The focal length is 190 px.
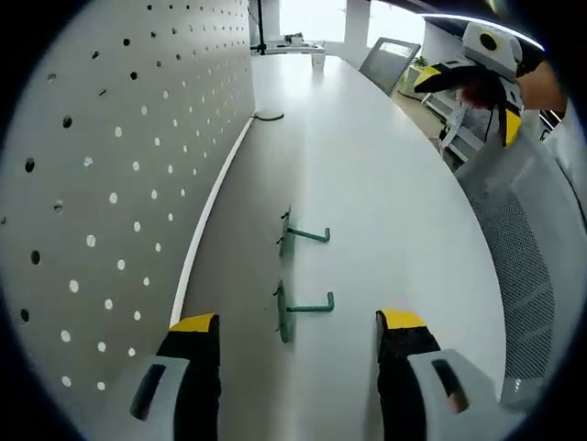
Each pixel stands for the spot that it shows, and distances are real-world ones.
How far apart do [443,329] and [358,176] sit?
0.636 ft

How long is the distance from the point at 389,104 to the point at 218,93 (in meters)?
0.455

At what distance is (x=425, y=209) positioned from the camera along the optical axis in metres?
0.195

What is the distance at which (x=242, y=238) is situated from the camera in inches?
6.80

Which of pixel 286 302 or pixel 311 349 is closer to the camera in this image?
pixel 311 349

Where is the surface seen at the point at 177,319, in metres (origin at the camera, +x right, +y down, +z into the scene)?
(-0.097, 0.078, 0.124)

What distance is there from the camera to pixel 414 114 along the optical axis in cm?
222.8

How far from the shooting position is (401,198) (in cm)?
20.3

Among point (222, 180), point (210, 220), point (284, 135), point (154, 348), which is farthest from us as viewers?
point (284, 135)

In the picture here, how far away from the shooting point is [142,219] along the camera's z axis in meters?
0.094

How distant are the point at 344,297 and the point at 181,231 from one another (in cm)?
14.3

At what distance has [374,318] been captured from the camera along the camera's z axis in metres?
0.131

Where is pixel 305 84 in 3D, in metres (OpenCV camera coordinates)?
(0.030, -0.414, 0.468)

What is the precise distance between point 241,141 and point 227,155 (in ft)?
0.176

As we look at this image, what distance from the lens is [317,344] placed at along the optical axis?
121mm

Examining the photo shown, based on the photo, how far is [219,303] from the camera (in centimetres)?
13.8

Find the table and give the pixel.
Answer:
(385, 201)

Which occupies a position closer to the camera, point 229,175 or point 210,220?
point 210,220
